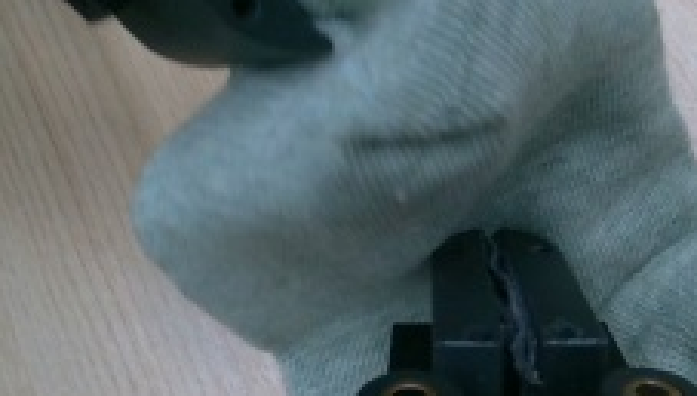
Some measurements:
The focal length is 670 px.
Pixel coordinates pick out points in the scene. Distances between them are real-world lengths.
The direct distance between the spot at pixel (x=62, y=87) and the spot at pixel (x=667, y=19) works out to 12.3cm.
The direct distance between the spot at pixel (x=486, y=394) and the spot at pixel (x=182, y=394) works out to 6.9cm.
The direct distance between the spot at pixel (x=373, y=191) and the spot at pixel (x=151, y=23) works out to 3.0cm.
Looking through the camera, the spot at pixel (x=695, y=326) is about 8.6cm away.
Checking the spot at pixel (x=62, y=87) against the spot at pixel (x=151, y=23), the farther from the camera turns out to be the spot at pixel (x=62, y=87).
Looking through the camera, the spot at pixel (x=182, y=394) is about 11.9cm away.
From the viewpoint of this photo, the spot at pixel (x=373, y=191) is 7.6cm away.
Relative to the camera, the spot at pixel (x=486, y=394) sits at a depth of 6.7cm.
